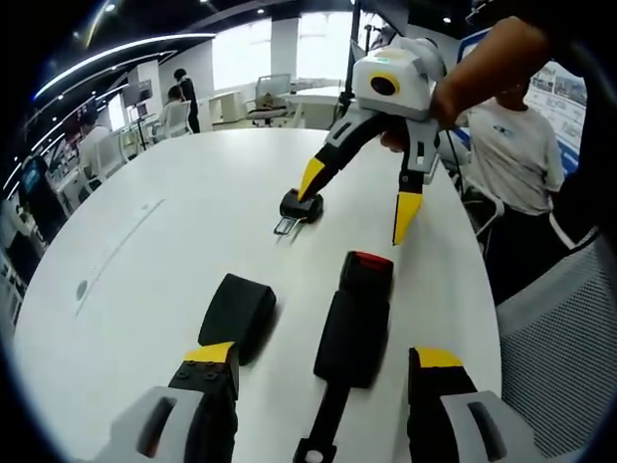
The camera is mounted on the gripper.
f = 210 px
**Question:** Distance between the point at [426, 199] and the point at [229, 336] please
(in m) Roughly is fine. Tell me briefly.
**Answer:** It's about 0.37m.

**Question:** Distance between the point at [215, 301] and the point at [489, 225] please
(in m) Roughly is fine. Tell me briefly.
**Answer:** It's about 0.91m.

**Question:** Distance between the point at [338, 229] and the point at [430, 207] please
(in m) Roughly is fine. Tell me briefly.
**Answer:** It's about 0.18m.

**Question:** What distance separates the point at [430, 207] from the camera, in m? Roughly is fine. Tell me briefly.
**Answer:** Close to 0.32m.

**Question:** which of the point at [215, 301] and the point at [489, 225] does the camera see from farther away
Tell me briefly.
**Answer:** The more distant is the point at [489, 225].

**Question:** I want to know how far the point at [229, 336] is from the camera. (in m) Roughly is fine. Tell me briefly.
**Answer:** Roughly 0.15m.

**Question:** Find which of the point at [425, 139] and the point at [338, 229] lies farther from the camera. Tell me briefly.
**Answer:** The point at [338, 229] sits farther back.

**Question:** Tell me the distance from the viewpoint to the point at [426, 199]. (in m) Roughly is fine. Tell me briefly.
**Answer:** Looks like 0.34m.

